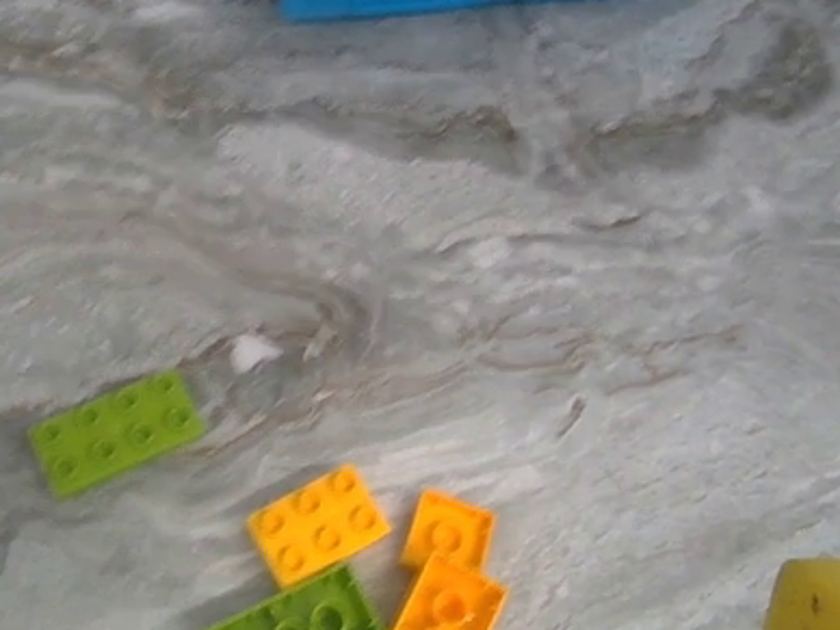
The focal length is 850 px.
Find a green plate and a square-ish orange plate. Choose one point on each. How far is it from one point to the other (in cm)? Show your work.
Green plate: pixel (120, 431), depth ≈ 34.3 cm
Square-ish orange plate: pixel (317, 520), depth ≈ 32.7 cm
Difference in the image plane ≈ 8.6 cm
Depth difference = 34.3 - 32.7 = 1.6 cm
Distance = √(difference in the image plane² + depth difference²) = √(8.6² + 1.6²) = 8.7 cm
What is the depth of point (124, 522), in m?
0.335
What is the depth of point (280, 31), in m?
0.489
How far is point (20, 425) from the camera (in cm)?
34.9
